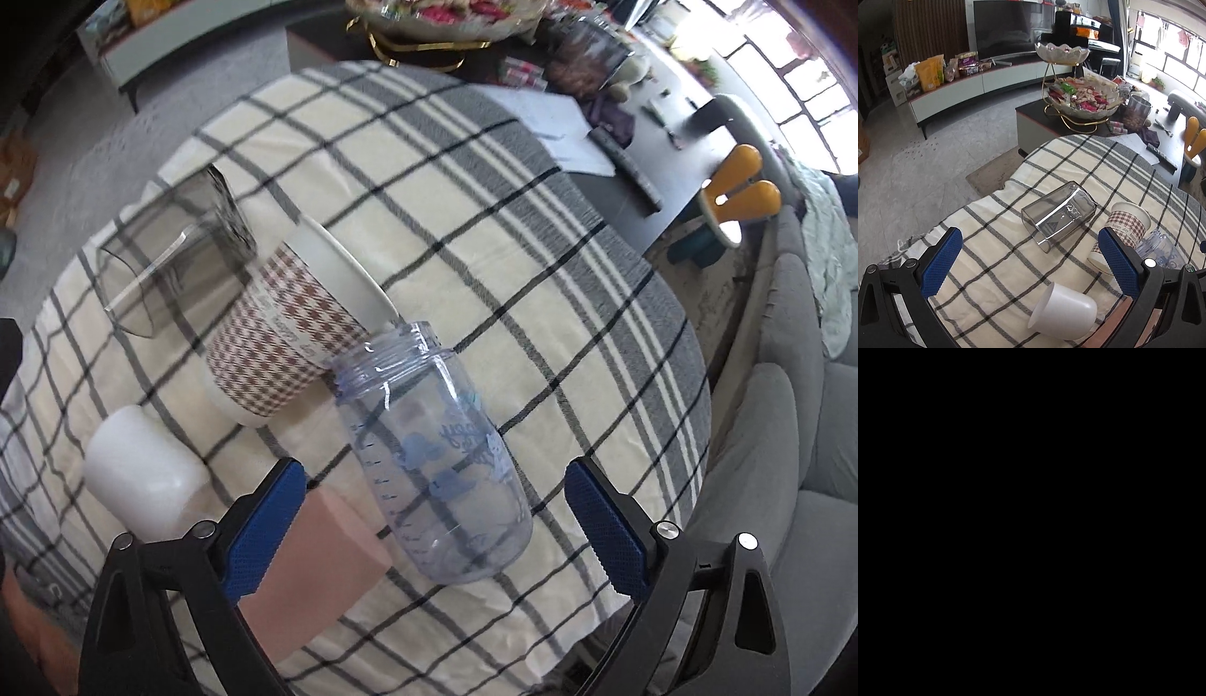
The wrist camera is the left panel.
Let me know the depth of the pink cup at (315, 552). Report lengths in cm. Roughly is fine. 13 cm
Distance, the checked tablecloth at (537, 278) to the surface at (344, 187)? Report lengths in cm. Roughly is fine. 15 cm
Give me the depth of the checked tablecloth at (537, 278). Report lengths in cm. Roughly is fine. 22 cm
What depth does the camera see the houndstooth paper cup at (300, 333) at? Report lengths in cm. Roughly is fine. 13 cm
